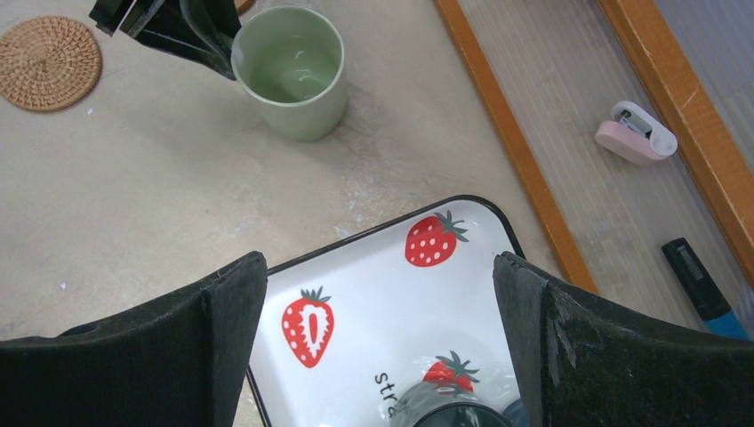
Checking the wooden coaster at pixel [51, 57] against the pale green cup at pixel [286, 57], the one nearer my gripper is the pale green cup.
Right now, the strawberry tray at pixel [381, 319] is 214 millimeters from the gripper tips.
